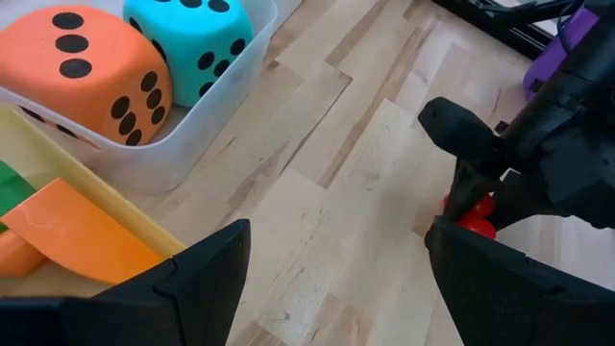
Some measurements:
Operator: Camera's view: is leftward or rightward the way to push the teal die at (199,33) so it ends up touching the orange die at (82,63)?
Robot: leftward
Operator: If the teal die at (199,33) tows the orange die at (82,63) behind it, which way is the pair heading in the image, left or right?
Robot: right
